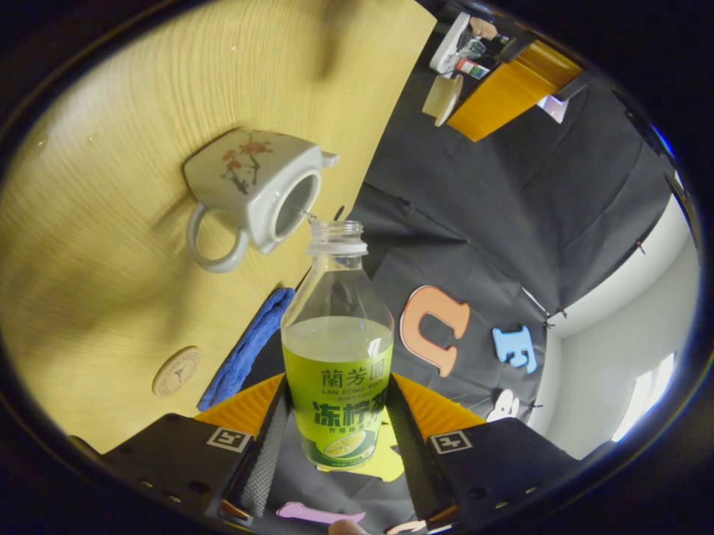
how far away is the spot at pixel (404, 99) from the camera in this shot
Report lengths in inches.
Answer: The spot at pixel (404, 99) sits about 29.3 in away.
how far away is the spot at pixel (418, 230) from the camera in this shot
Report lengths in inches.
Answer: The spot at pixel (418, 230) sits about 40.8 in away.
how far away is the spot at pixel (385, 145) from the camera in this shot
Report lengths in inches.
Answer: The spot at pixel (385, 145) sits about 33.3 in away.
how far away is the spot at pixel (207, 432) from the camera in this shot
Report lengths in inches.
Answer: The spot at pixel (207, 432) sits about 2.2 in away.
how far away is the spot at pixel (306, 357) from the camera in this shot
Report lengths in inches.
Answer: The spot at pixel (306, 357) sits about 4.1 in away.
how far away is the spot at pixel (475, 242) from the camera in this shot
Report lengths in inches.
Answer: The spot at pixel (475, 242) sits about 43.4 in away.
